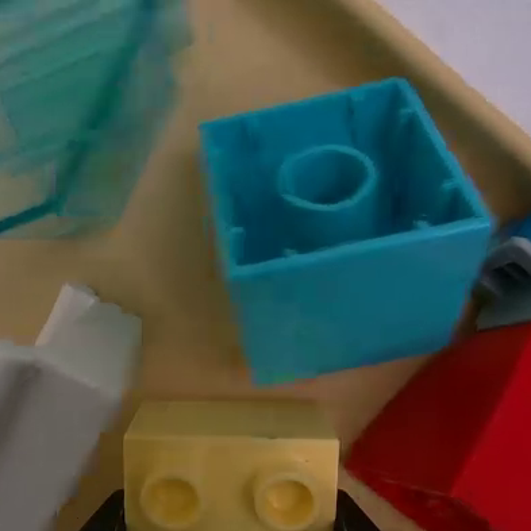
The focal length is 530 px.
Prompt: How wide should I open the fingers to get around the blue block at x=357, y=299, in cm?
Response: 3.3 cm

Prompt: Find the distance between the pale yellow block at x=231, y=507 and the blue block at x=357, y=299. Measure in cm.
Response: 3.5 cm

Prompt: please estimate depth for the pale yellow block at x=231, y=507
Measure in cm.
Response: 7.8 cm

